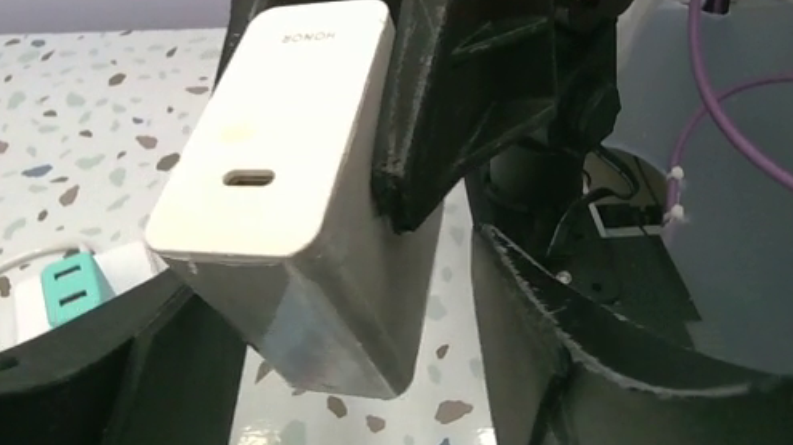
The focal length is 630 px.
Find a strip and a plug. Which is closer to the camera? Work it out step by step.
Strip: at (76, 282), depth ~ 30.9 cm
Plug: at (300, 162), depth ~ 9.1 cm
Compare the depths: 9.1 < 30.9
Closer: plug
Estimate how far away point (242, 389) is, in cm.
34.4
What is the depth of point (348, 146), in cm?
9.3
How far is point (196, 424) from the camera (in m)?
0.10
